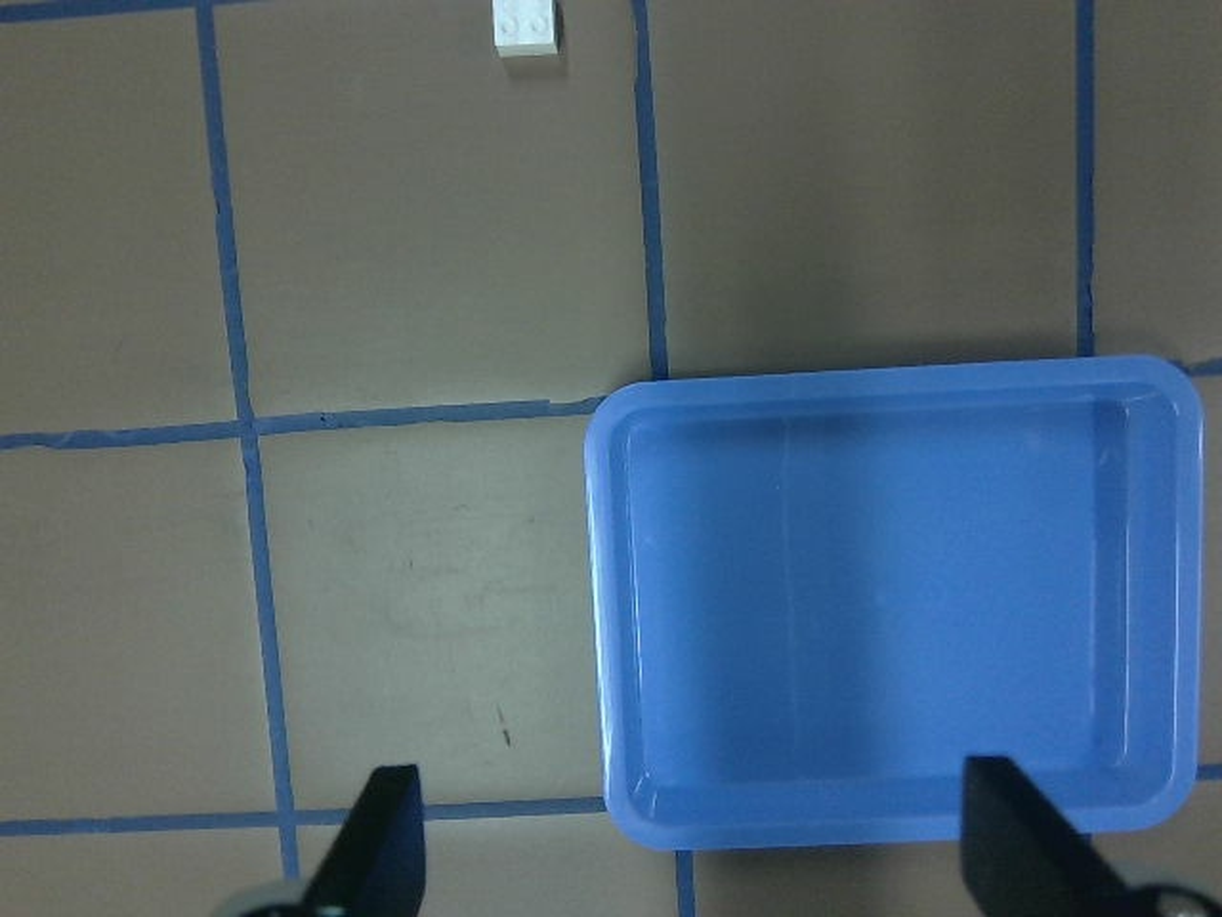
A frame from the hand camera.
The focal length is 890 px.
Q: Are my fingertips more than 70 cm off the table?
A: no
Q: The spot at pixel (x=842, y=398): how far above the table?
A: approximately 2.5 cm
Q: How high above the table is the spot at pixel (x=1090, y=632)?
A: approximately 0.0 cm
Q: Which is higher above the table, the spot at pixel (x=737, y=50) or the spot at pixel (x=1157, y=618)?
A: the spot at pixel (x=1157, y=618)
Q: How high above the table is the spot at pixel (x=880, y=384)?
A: approximately 2.9 cm
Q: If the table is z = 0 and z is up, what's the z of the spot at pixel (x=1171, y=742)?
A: approximately 3.3 cm
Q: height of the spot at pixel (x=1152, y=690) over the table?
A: approximately 2.2 cm
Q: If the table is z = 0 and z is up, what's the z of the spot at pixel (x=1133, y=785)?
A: approximately 2.1 cm
